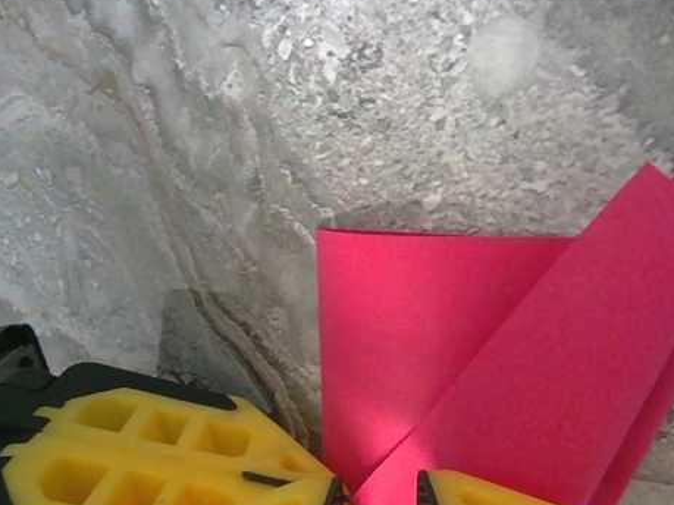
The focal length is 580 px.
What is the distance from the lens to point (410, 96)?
10.4cm

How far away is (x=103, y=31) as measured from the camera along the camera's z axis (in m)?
0.16

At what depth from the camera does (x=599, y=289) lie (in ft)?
0.27

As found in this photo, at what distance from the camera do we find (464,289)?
0.10 metres

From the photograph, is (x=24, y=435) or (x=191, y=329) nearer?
(x=24, y=435)

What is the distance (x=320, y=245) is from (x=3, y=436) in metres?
0.07

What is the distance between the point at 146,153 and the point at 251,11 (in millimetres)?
51

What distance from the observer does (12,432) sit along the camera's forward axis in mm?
112

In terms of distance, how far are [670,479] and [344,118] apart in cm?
8.5

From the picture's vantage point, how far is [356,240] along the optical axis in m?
0.11

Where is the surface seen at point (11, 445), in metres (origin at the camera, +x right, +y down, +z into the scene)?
(-0.060, 0.036, 0.107)

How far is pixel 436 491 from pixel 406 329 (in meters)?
0.03

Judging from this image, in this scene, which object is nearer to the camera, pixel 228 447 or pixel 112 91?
pixel 228 447

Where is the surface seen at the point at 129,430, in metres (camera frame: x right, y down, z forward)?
(-0.042, 0.036, 0.116)

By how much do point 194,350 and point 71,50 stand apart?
0.09 meters

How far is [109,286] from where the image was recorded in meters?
0.18

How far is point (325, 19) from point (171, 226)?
69 millimetres

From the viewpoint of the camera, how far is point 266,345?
0.14 meters

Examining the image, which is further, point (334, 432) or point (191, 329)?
point (191, 329)

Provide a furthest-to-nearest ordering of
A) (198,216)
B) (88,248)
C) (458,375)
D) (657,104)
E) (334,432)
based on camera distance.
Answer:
(88,248) → (198,216) → (334,432) → (458,375) → (657,104)

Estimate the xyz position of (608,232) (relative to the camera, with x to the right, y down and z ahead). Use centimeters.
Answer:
(3.9, -0.3, 8.1)

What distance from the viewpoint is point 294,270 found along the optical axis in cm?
12.7

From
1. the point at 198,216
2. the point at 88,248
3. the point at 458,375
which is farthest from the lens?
the point at 88,248
